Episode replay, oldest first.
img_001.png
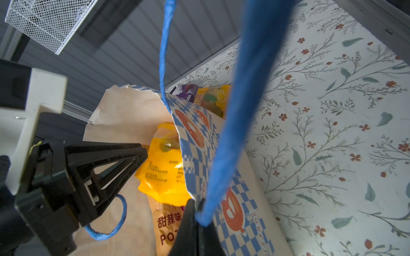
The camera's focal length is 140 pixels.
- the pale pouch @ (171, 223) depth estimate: 0.239 m
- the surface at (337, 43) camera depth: 0.332 m
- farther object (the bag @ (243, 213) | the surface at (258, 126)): the surface at (258, 126)
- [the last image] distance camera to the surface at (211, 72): 0.542 m
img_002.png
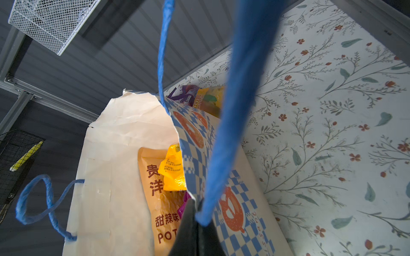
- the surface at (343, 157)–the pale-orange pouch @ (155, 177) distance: 0.349 m
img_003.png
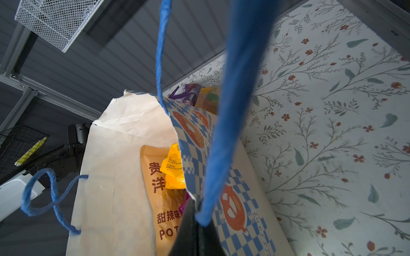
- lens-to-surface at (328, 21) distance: 0.368 m
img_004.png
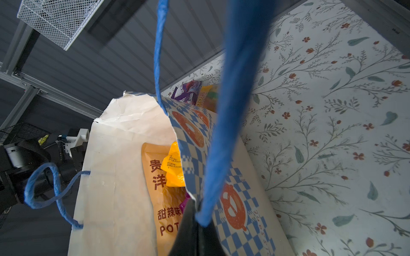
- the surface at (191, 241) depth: 0.061 m
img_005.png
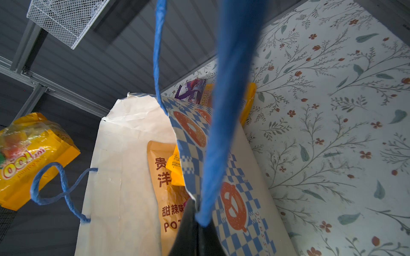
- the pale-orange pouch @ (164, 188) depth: 0.288 m
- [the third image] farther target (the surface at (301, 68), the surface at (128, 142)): the surface at (301, 68)
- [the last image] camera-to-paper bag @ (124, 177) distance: 0.275 m
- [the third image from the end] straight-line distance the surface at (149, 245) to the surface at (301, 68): 0.482 m
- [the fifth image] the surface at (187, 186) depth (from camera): 0.088 m
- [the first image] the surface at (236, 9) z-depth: 0.476 m
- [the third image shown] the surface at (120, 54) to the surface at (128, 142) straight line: 0.450 m
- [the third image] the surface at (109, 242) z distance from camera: 0.210 m
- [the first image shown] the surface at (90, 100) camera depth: 0.777 m
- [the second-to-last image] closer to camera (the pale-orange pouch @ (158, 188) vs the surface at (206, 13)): the pale-orange pouch @ (158, 188)
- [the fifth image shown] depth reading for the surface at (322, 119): 0.299 m
